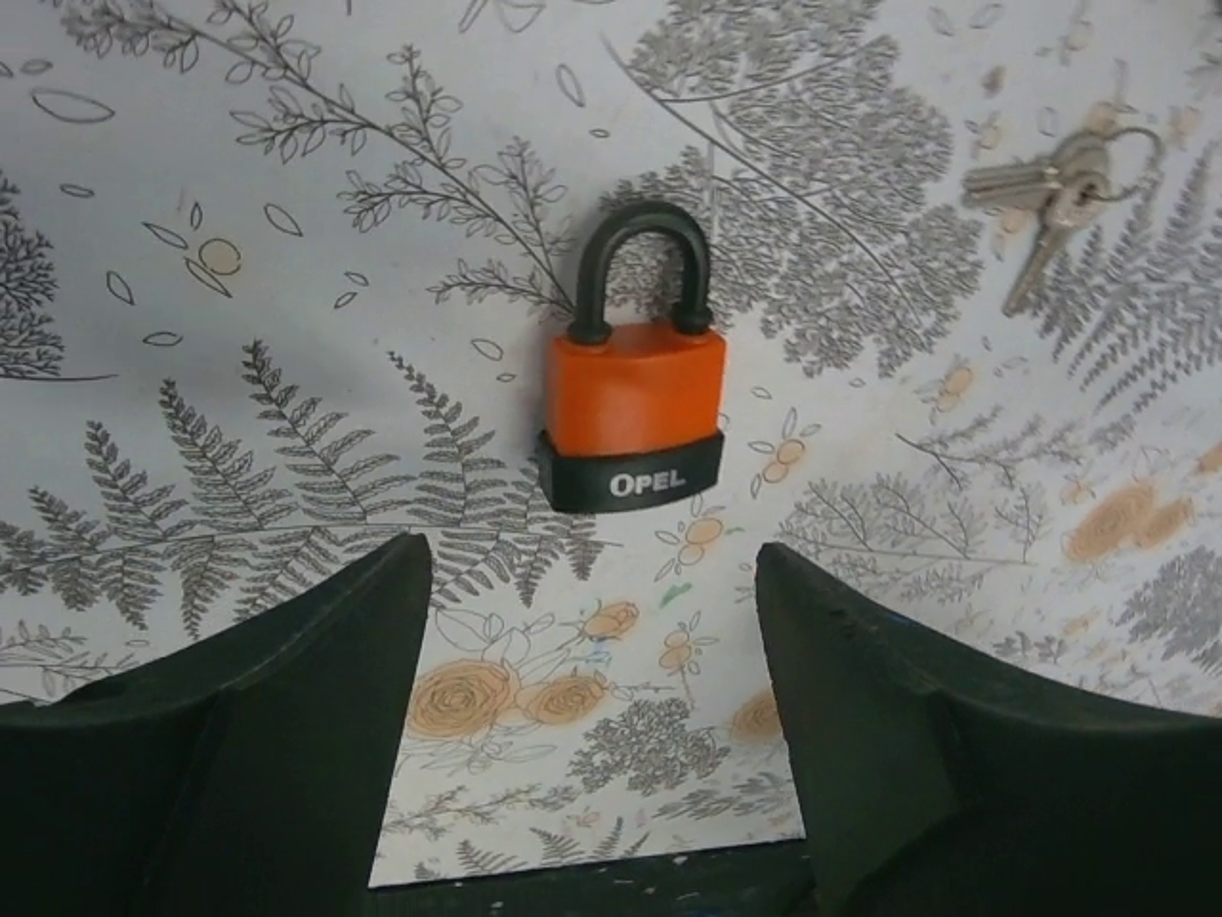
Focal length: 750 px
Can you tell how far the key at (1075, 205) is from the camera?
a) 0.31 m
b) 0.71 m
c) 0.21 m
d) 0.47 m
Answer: c)
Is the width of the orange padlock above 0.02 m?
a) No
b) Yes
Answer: b)
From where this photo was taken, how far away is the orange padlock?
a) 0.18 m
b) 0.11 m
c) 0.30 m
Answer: a)
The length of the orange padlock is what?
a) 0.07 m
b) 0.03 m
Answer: a)
